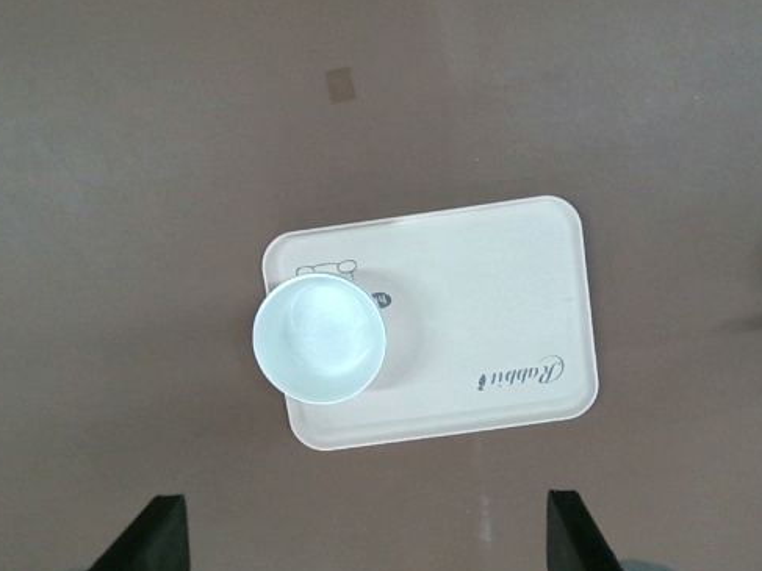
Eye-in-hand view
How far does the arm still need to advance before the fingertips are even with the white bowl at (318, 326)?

It's 16.3 in.

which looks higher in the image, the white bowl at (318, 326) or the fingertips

In the image, the white bowl at (318, 326) appears higher than the fingertips.

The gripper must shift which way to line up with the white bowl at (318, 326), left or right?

It's left for the white bowl at (318, 326).

